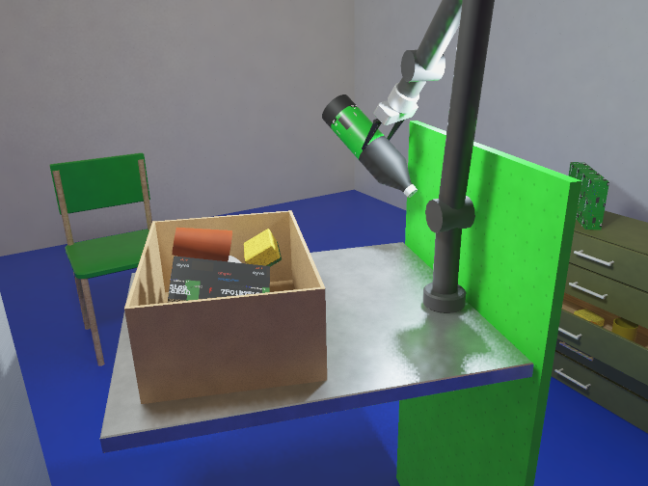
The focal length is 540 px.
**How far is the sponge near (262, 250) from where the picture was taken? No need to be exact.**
4 ft

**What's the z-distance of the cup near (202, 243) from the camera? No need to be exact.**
3 ft

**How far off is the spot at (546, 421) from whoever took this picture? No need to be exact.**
7 ft

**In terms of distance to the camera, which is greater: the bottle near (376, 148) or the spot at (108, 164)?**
the spot at (108, 164)

